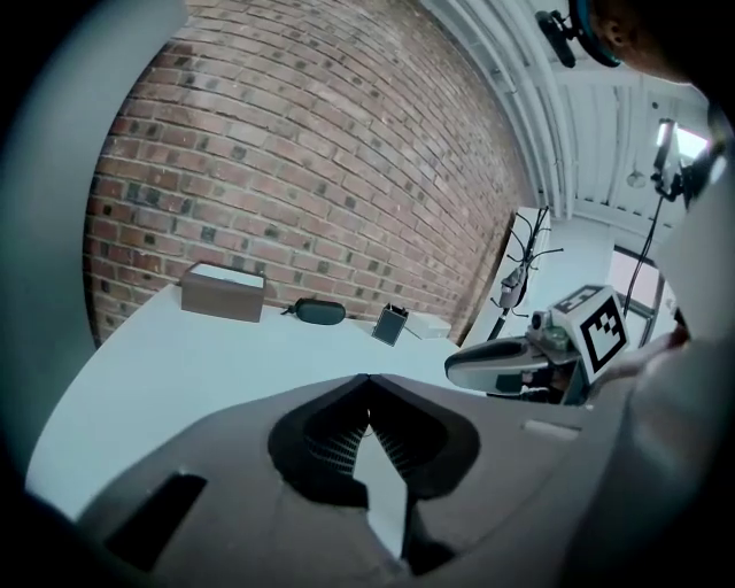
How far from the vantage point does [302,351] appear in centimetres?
37.9

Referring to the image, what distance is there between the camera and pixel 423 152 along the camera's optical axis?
58.9cm

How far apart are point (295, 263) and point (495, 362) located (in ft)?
1.78

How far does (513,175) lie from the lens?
1061 mm

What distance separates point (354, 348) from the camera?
48.7 cm

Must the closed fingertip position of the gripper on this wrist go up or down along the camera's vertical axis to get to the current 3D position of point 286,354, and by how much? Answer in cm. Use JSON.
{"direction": "down", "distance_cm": 8.7}

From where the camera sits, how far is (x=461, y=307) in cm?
122.1

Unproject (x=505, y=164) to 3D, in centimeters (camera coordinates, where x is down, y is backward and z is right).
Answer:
(-97.0, -94.7, 105.9)

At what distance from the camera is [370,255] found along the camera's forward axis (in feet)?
2.13

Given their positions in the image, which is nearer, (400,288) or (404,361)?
(404,361)

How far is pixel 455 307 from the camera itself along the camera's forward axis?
1165 mm

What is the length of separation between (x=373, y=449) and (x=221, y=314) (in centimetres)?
42.9

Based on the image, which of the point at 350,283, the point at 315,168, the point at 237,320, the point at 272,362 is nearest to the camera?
the point at 272,362

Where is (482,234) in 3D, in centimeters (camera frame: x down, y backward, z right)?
(-38.6, -104.5, 79.4)

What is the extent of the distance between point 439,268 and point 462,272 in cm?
27.6

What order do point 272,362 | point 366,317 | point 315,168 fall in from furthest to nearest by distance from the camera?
1. point 366,317
2. point 315,168
3. point 272,362

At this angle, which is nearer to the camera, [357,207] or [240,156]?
[240,156]

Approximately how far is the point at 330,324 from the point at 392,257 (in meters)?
0.37

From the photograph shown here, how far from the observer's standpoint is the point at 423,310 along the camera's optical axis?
963mm

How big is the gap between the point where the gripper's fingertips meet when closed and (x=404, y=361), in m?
0.46

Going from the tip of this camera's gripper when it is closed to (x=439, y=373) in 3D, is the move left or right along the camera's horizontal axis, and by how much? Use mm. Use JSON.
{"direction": "right", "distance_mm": 226}

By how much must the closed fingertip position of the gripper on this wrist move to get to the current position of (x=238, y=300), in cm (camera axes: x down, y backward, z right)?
(-3.0, -24.6, -31.7)

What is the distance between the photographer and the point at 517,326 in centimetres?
120.8

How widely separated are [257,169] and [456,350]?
3.494 ft

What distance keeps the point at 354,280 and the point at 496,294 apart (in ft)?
4.00

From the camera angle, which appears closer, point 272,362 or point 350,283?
point 272,362

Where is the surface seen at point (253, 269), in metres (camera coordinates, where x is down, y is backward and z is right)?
(-0.063, -0.457, -0.341)
